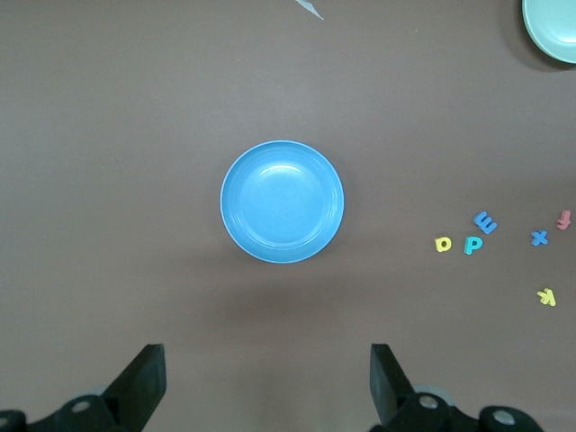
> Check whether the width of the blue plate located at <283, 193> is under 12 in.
yes
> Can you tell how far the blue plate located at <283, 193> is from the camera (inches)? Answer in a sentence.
The distance between the lens and the blue plate located at <283, 193> is 22.5 in.
